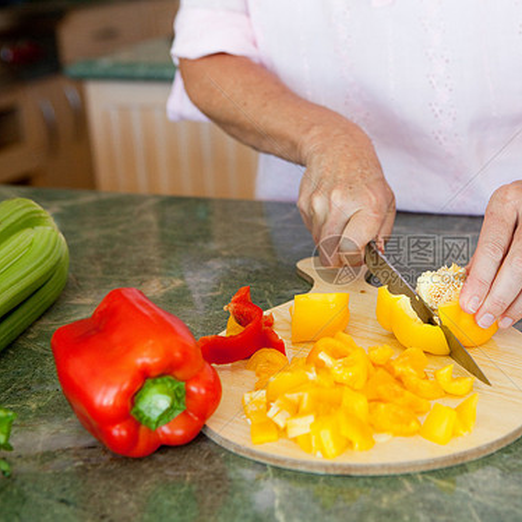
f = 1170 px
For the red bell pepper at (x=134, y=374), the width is 93 mm.
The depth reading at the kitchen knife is 766 mm.
